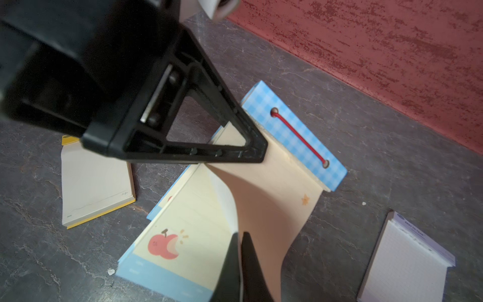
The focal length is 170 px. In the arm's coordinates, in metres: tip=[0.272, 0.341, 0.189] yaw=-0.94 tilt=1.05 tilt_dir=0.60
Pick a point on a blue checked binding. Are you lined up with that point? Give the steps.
Blue checked binding: pixel (295, 135)
Spot straight below the gripper: (231, 259)
Offset right in the image ~ 0.035 m
Offset up in the image ~ 0.058 m
Image right, in the arm's axes = (cos(yaw), sin(yaw)) = (cos(-0.94), sin(-0.94)) = (0.590, -0.808)
Image up, in the arm's axes = (-sin(yaw), cos(yaw)) = (0.808, 0.590)
Move = offset right * image right + offset up * image up = 0.035 * (0.590, -0.808) + 0.058 * (0.808, 0.590) = (0.068, 0.006) m
Goal = tip + move = (0.272, 0.341) + (0.068, 0.006) = (0.340, 0.347) m
Distance to move = sqrt(0.068**2 + 0.006**2) = 0.068 m
Lined up (within 0.02 m)? 0.068 >= 0.02, so no
